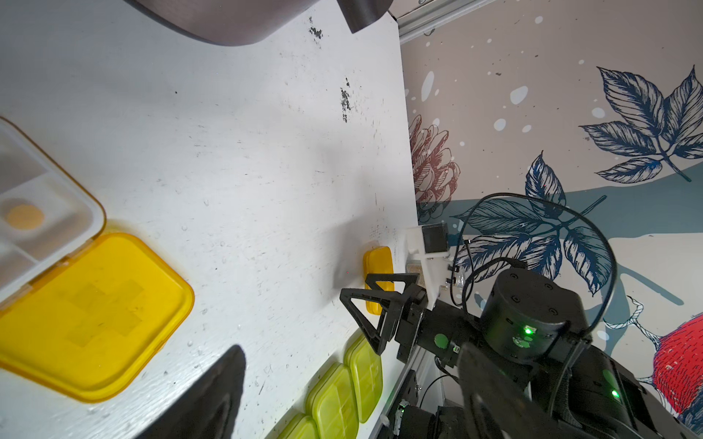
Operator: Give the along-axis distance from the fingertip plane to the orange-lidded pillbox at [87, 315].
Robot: ~1.5 inches
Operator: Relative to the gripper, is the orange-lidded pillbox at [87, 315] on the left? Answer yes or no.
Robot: yes
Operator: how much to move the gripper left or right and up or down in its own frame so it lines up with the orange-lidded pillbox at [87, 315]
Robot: left by 5.8 inches, then down by 0.9 inches
